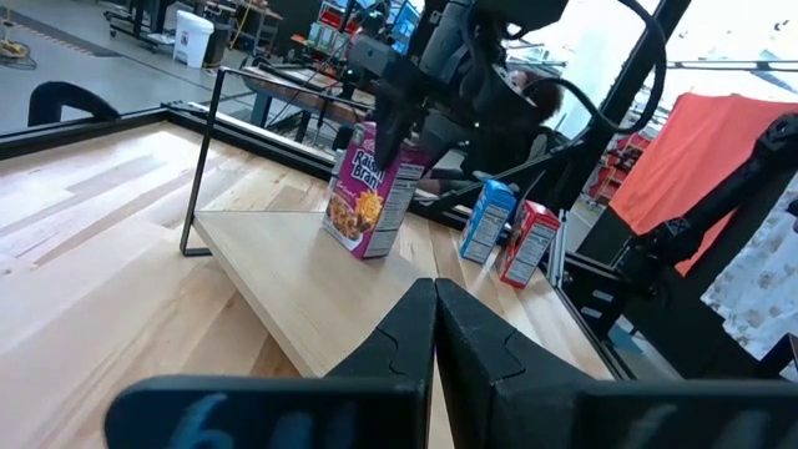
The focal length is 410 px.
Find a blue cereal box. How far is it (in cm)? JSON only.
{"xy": [496, 200], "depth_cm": 63.6}
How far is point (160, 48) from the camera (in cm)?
513.4
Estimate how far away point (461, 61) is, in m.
0.35
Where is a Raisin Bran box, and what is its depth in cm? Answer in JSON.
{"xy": [372, 192], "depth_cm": 41.3}
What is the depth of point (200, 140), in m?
0.69
